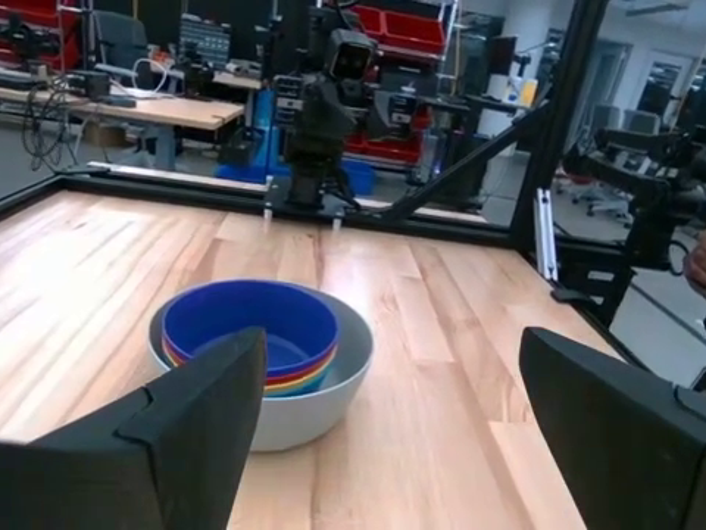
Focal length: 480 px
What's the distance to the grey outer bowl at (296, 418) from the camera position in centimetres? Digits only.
29.9
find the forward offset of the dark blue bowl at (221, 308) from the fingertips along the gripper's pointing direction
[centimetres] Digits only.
25.0
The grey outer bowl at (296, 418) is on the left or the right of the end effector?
left
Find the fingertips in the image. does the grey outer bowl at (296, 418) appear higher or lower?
lower
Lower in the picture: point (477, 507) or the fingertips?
point (477, 507)
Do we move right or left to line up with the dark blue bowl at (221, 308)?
left
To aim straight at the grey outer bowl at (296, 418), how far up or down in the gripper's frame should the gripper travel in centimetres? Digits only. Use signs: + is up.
-13.5
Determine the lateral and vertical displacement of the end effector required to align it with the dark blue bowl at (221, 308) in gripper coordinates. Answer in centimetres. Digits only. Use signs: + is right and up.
[-11.7, -10.4]
